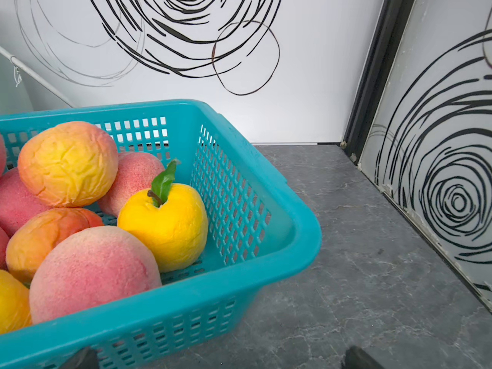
the green leaf seen at [163, 180] side relative to gripper (left/right) = left
the peach seen at [99, 268] L/R of the fingertips = left
TCP advance needed to reach the peach seen at [99, 268] (metres) = 0.05
